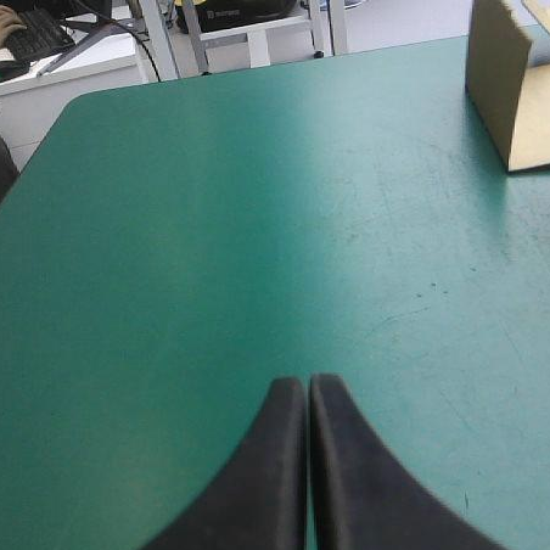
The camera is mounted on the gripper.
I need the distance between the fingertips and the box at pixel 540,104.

43.7 cm

